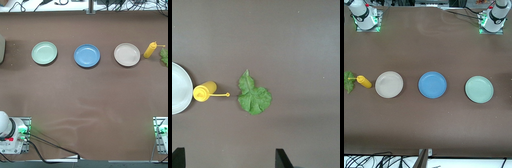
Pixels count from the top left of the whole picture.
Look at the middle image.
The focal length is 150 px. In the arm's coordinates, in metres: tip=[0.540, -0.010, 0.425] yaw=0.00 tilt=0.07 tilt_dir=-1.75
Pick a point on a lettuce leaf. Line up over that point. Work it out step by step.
Lettuce leaf: pixel (252, 96)
Going straight down, the gripper lands at: (239, 91)
Error right in the picture ≈ 0.049 m
Error up in the picture ≈ -0.017 m
Picture right, in the arm's axes = (cos(yaw), sin(yaw)) = (cos(0.00), sin(0.00)) = (1.000, 0.000)
Picture up, in the arm's axes = (-sin(yaw), cos(yaw)) = (0.000, 1.000)
Move = error right · picture right + error up · picture up = 0.049 · (1.000, 0.000) + (-0.017) · (0.000, 1.000) = (0.049, -0.017) m
New position = tip + move = (0.540, -0.010) + (0.049, -0.017) = (0.589, -0.027) m
Length of the move = √(0.049² + (-0.017)²) = 0.052 m
Lined up already (within 0.02 m)? 0.052 ≥ 0.02, so no
